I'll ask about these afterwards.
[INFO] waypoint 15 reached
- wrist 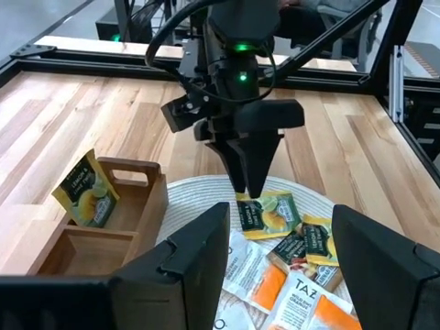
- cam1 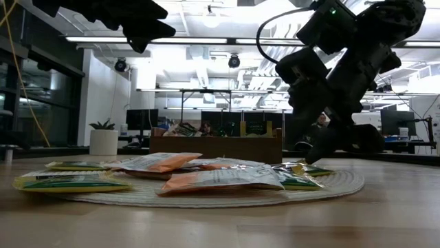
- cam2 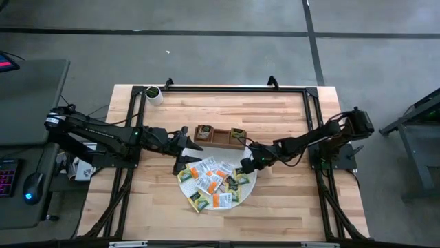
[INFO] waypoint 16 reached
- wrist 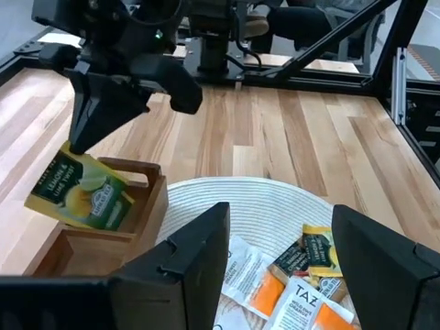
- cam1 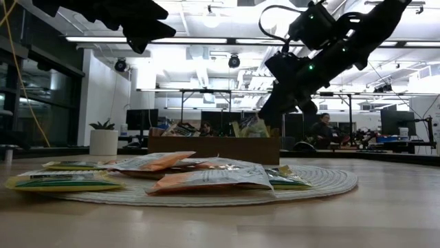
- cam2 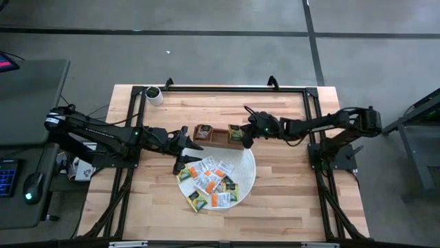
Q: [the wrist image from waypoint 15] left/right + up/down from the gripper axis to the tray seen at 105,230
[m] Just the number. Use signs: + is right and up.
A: -0.155, -0.094
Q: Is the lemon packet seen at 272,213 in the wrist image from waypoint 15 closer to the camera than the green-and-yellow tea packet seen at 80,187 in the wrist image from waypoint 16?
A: no
